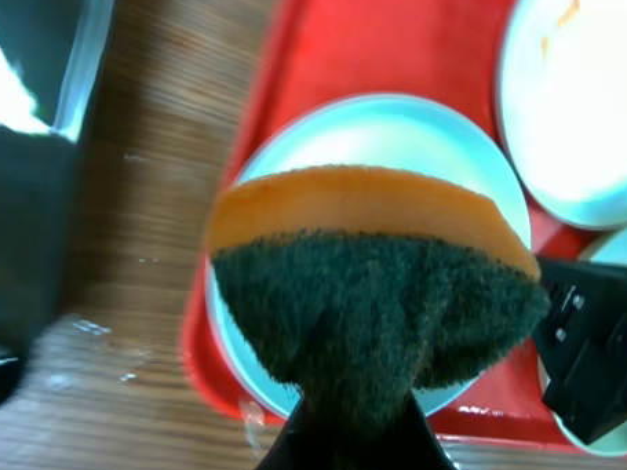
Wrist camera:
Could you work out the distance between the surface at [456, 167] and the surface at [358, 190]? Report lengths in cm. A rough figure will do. My estimate is 20 cm.
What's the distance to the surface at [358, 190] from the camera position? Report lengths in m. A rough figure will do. 0.07 m from the camera.
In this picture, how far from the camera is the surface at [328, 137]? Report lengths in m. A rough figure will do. That's 0.23 m.
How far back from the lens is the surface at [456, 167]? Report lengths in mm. I'd estimate 251 mm.
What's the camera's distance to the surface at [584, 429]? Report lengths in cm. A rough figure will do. I'd say 18 cm.
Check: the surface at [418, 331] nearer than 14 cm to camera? yes
